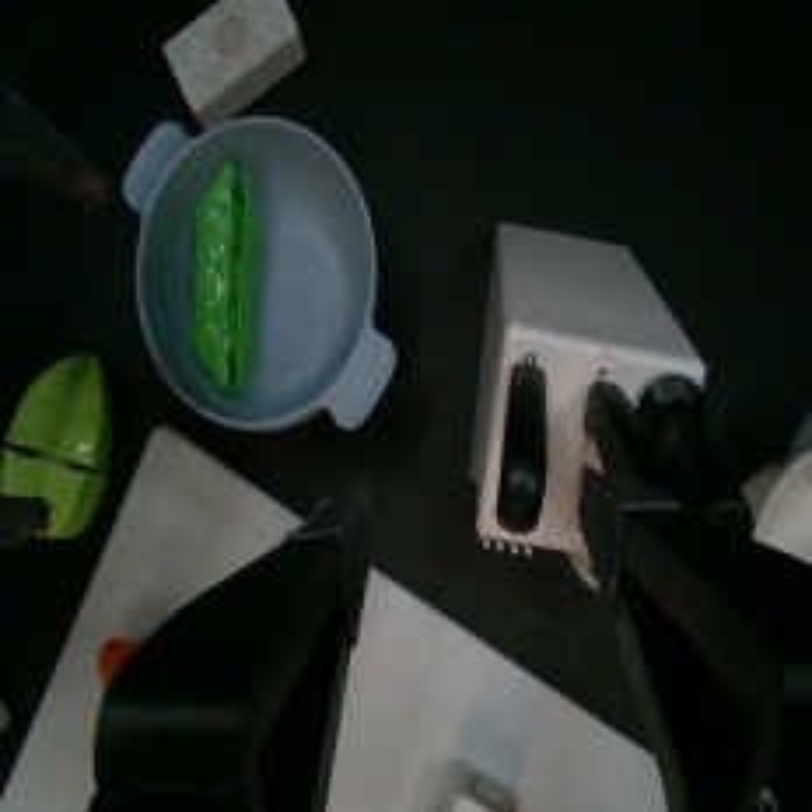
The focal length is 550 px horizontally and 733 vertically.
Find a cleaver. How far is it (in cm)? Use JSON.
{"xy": [523, 446], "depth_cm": 15.4}
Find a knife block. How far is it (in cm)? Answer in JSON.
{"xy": [582, 390], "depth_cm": 19.5}
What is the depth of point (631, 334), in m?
0.204
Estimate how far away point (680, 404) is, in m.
0.181
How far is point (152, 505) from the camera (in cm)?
31.8
